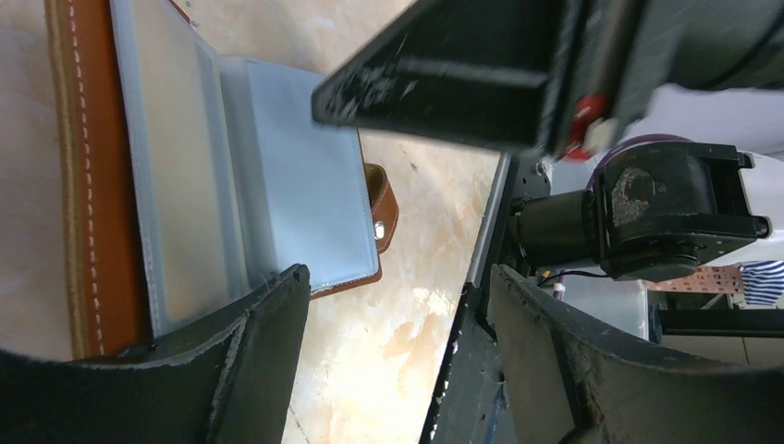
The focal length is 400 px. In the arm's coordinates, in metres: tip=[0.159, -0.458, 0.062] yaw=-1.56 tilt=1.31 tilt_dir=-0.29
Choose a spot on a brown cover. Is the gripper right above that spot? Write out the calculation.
Brown cover: pixel (104, 267)
Going straight down, the gripper lands at: (340, 283)
Error right in the image ≈ -0.092 m
Error up in the image ≈ -0.012 m, after correcting for the viewing angle (in raw pixels, the point is above the landing spot)
Image right, in the arm's axes = (cos(yaw), sin(yaw)) = (cos(-1.56), sin(-1.56)) = (0.011, -1.000)
Image up, in the arm's axes = (-sin(yaw), cos(yaw)) = (1.000, 0.011)
Move = error right × image right + error up × image up = -0.092 × (0.011, -1.000) + (-0.012) × (1.000, 0.011) = (-0.013, 0.092) m
New position = tip + move = (0.159, -0.458) + (-0.013, 0.092) = (0.146, -0.366) m
Distance to move = √((-0.013)² + 0.092²) = 0.093 m
Lined up (within 0.02 m)? 0.093 ≥ 0.02, so no
